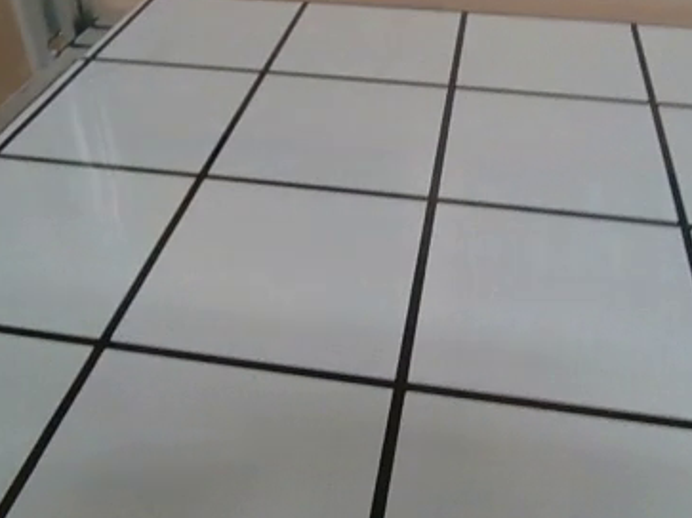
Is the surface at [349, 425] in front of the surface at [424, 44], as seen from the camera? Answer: Yep.
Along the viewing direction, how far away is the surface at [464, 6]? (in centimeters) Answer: 46.4 cm.
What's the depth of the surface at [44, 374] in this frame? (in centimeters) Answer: 24.0 cm.
